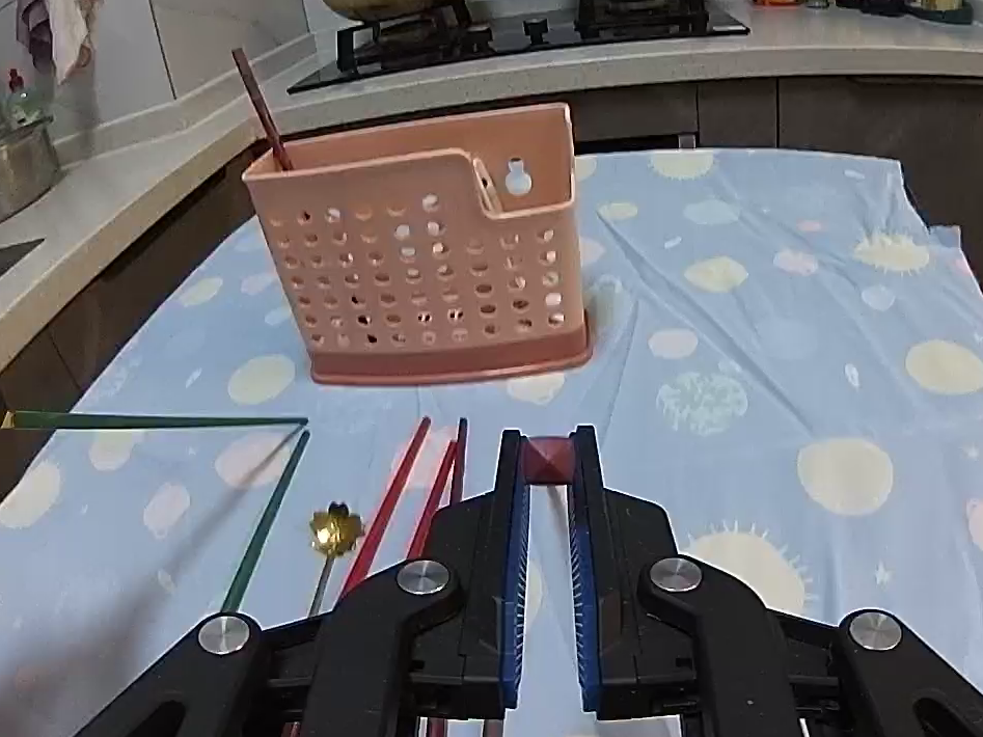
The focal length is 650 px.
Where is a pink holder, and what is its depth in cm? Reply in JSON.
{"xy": [422, 244], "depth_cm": 34.2}
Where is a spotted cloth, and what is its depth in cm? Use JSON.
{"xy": [803, 375], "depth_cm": 35.1}
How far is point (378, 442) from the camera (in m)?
0.348
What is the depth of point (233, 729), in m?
0.048
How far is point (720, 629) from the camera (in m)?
0.063
